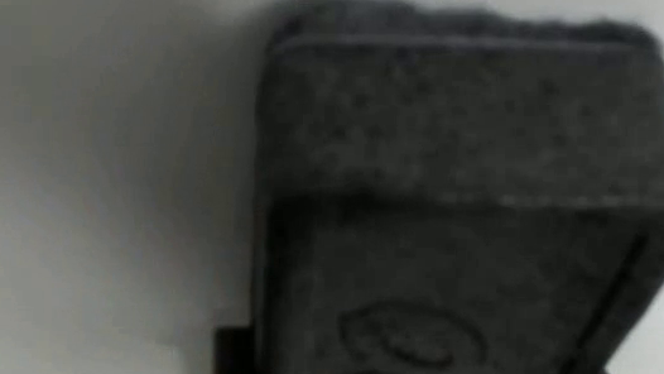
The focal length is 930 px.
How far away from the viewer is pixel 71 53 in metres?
0.125

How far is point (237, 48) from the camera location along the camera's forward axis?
0.406ft

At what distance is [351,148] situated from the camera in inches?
4.03

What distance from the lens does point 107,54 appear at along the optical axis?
0.125m

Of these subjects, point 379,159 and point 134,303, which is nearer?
point 379,159

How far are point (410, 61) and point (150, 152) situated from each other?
45 millimetres

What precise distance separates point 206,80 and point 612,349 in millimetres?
64

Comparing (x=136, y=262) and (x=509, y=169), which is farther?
(x=136, y=262)

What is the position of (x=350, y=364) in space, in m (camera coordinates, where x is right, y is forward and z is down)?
(0.002, 0.122, 0.024)

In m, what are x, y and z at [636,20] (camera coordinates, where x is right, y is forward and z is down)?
(0.036, 0.120, -0.020)

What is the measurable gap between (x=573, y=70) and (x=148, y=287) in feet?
0.276

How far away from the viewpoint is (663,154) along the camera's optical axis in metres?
0.106

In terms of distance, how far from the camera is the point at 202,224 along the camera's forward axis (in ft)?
0.492

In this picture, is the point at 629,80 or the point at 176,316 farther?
the point at 176,316

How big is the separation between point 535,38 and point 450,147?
26 mm

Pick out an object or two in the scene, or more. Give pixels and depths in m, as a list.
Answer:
- eraser (479, 125): 0.106 m

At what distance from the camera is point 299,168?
101 millimetres

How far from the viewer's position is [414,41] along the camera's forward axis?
4.53 inches
